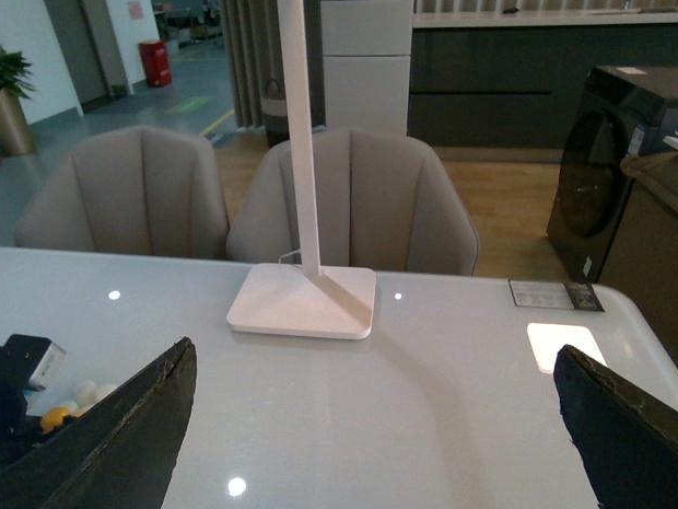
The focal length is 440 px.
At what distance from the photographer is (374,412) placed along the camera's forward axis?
0.544 m

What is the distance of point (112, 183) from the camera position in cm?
98.9

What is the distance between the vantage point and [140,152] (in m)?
0.981

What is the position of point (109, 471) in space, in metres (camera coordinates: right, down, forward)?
(-0.036, 0.034, 0.068)

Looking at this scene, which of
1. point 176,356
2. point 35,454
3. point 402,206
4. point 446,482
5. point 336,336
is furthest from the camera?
point 402,206

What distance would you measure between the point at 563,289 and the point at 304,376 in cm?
47.2

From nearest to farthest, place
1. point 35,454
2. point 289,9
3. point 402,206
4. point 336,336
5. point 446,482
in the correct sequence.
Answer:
1. point 35,454
2. point 446,482
3. point 289,9
4. point 336,336
5. point 402,206

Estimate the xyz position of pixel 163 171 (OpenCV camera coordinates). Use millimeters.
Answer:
(-391, -185, 969)

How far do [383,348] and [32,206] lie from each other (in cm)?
84.6

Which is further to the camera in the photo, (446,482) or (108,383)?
(108,383)

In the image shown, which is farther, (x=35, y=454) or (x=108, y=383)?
(x=108, y=383)

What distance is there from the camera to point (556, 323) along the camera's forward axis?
0.681 meters

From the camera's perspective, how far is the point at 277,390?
0.575 meters

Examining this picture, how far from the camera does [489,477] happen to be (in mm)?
467

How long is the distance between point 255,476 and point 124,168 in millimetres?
782

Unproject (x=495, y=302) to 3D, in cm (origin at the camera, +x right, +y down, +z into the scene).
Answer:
(26.4, 8.1, 73.2)

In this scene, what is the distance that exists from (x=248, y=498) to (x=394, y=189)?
2.041ft

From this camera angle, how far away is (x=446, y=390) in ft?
1.873

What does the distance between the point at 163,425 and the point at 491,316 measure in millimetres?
681

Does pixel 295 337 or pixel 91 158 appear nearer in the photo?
pixel 295 337

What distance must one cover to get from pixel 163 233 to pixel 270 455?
2.201ft

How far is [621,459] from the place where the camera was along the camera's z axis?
78mm

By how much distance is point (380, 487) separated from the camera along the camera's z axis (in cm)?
46.1
